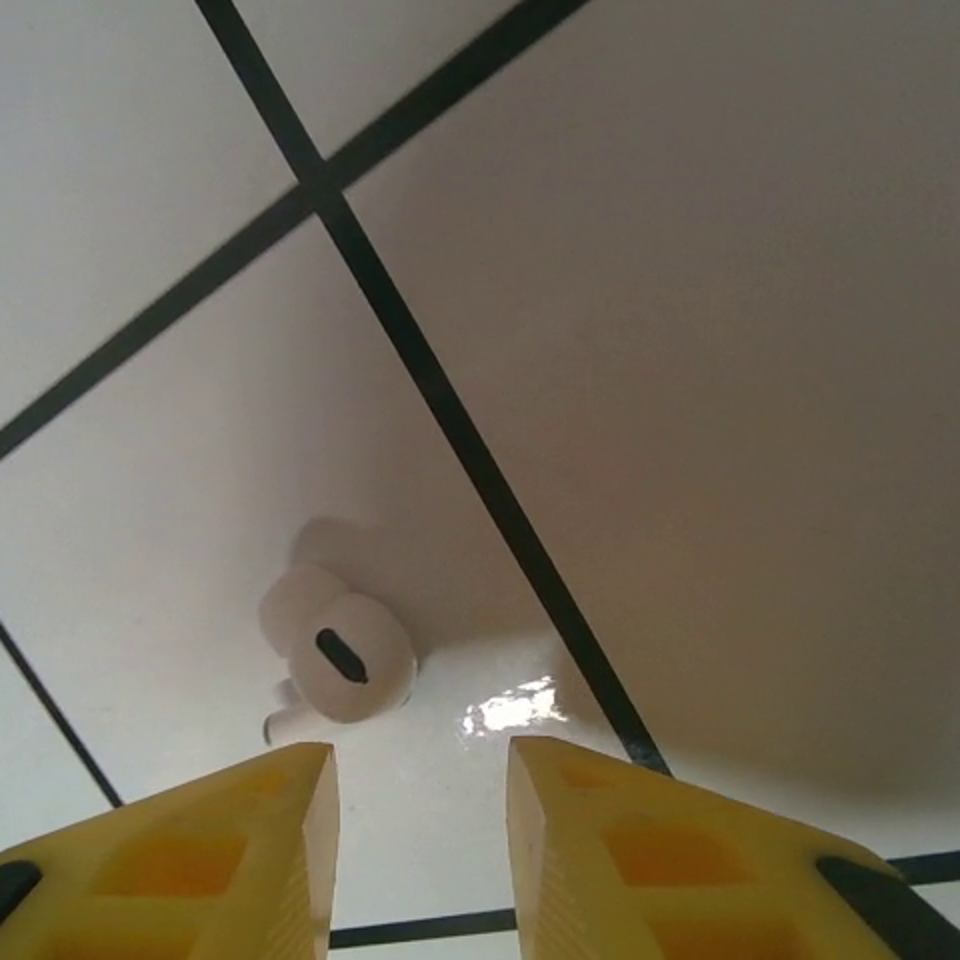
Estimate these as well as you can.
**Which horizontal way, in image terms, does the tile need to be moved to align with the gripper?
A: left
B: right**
A

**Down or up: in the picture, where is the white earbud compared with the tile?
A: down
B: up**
A

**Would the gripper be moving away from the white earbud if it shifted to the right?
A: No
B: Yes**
B

